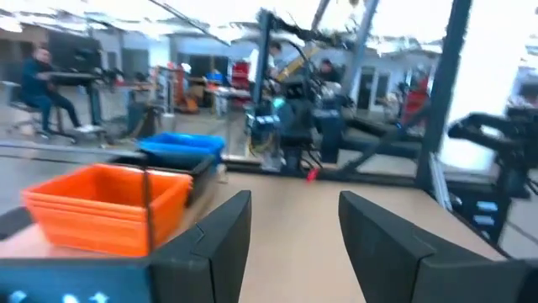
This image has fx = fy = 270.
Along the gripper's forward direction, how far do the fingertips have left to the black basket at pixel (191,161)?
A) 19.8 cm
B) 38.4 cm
B) 38.4 cm
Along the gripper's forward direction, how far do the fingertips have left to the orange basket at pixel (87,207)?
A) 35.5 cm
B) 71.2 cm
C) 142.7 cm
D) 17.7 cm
D) 17.7 cm
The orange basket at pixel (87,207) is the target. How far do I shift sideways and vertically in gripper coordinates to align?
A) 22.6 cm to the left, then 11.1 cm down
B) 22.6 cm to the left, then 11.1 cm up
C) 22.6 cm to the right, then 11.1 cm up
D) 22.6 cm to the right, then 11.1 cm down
A) 22.6 cm to the left, then 11.1 cm down
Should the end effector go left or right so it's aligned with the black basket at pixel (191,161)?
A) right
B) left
B) left
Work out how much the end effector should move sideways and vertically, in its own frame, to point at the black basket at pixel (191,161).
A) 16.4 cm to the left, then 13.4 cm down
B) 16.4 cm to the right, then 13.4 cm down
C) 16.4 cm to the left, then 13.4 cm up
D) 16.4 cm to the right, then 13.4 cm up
A) 16.4 cm to the left, then 13.4 cm down
